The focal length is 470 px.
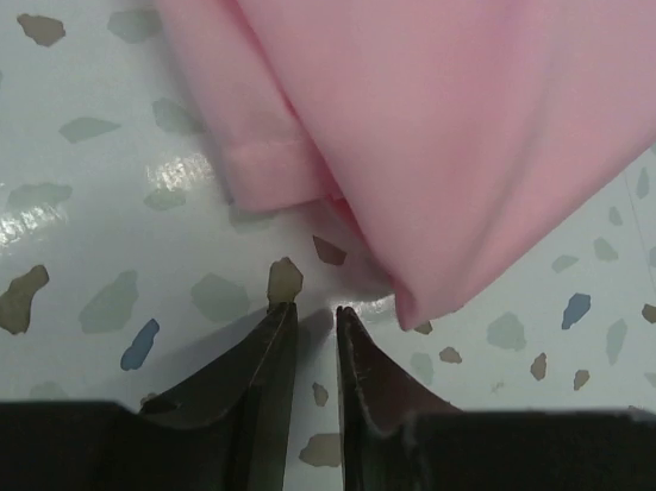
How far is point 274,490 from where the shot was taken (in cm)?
9.8

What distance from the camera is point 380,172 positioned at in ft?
0.41

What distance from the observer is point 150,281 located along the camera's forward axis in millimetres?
139

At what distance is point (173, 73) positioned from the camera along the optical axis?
140 millimetres

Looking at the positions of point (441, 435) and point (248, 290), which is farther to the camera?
point (248, 290)

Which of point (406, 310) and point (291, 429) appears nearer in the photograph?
point (406, 310)

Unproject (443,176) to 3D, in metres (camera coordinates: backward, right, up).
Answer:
(-0.132, 0.033, 0.020)

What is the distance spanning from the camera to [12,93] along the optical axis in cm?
12.7

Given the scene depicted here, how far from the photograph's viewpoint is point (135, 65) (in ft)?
0.45

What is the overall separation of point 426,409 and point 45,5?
0.470 ft

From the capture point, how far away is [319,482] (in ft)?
0.52

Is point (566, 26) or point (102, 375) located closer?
point (102, 375)

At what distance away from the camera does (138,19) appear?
13.6 cm

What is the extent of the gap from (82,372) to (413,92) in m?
0.12

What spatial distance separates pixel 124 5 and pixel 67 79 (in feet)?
0.09

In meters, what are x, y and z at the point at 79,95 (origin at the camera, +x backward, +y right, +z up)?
(-0.132, -0.071, 0.043)

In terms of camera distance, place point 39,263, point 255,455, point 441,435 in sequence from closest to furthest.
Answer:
point 441,435 < point 255,455 < point 39,263

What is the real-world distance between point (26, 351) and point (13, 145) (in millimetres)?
56

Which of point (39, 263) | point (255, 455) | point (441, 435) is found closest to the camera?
point (441, 435)

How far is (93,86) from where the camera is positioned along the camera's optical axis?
0.436 ft

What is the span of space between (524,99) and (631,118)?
5.1cm

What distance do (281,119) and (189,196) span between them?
1.56 inches

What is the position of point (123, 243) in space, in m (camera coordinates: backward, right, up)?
(-0.137, -0.060, 0.001)
